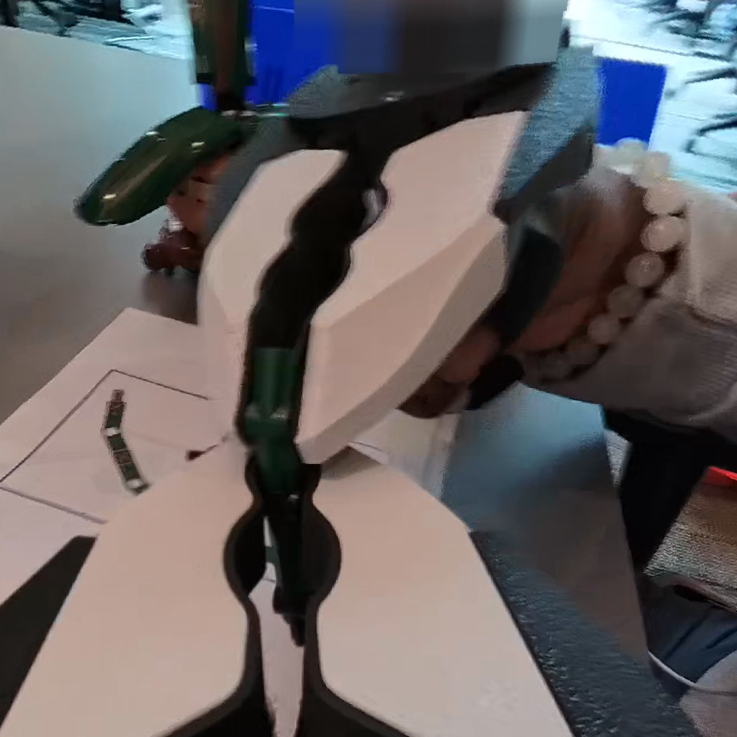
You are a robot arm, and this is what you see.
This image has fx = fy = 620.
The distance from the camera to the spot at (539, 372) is 25 centimetres.
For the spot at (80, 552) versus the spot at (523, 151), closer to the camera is the spot at (80, 552).
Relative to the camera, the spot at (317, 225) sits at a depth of 15 centimetres.
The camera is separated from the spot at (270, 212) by 15 centimetres.
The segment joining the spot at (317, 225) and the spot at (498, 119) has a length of 5 centimetres.
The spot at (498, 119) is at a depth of 15 centimetres.
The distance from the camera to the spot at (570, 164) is 14 centimetres.
